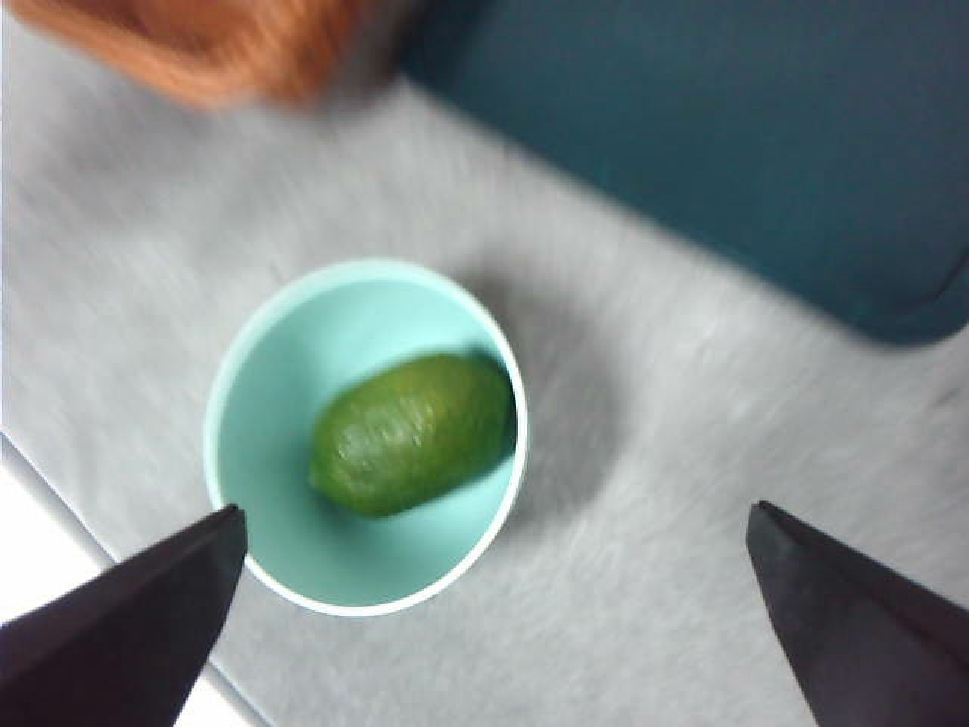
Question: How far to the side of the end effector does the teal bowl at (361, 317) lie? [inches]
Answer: 2 in left

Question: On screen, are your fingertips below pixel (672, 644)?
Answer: no

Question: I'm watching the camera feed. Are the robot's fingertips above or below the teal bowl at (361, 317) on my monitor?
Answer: below

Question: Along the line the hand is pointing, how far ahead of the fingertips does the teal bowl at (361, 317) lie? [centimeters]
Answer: 15 cm

